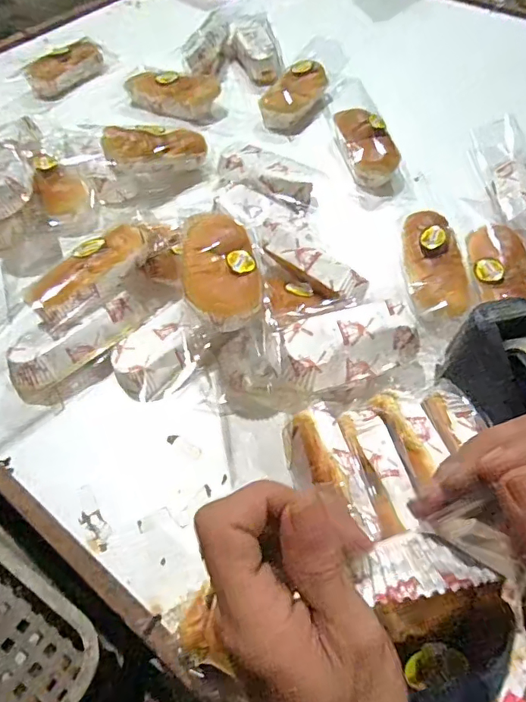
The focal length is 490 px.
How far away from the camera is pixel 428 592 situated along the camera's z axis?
0.191 meters

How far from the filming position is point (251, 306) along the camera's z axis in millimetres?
457

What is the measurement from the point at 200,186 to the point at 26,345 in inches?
13.59

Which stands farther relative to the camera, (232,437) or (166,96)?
(166,96)

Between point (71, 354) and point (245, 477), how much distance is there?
217mm

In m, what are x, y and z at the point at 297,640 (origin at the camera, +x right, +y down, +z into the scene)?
(0.012, 0.099, 0.167)

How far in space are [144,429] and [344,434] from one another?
0.203 meters

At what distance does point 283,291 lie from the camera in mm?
530

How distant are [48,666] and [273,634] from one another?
51.7 centimetres

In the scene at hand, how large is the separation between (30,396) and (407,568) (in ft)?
1.395

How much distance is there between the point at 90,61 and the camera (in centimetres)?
85.3

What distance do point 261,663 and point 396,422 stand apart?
11.91 inches

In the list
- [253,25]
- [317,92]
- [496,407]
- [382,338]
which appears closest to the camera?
[496,407]

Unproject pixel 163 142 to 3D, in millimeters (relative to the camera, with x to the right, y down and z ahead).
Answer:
(-136, -284, 666)

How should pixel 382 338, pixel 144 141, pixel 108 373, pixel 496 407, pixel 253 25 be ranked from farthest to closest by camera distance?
1. pixel 253 25
2. pixel 144 141
3. pixel 108 373
4. pixel 382 338
5. pixel 496 407

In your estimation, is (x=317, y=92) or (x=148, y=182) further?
(x=317, y=92)

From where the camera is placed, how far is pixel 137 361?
49.8 centimetres

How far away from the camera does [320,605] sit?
0.571ft

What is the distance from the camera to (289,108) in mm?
759

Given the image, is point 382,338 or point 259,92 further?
point 259,92

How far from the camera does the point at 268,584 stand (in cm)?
17.3

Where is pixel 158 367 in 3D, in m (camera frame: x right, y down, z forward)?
(-0.106, 0.017, 0.498)

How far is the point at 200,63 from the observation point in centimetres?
81.6
